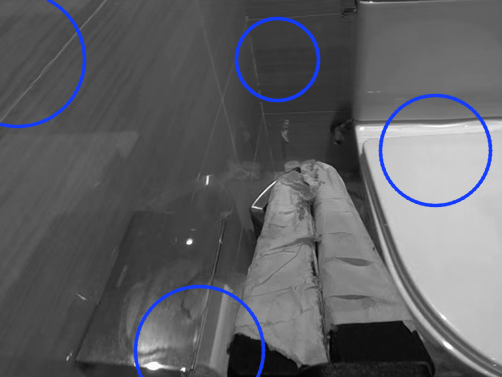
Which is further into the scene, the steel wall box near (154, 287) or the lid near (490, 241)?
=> the lid
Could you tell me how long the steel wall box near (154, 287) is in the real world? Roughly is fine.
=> 0.16m
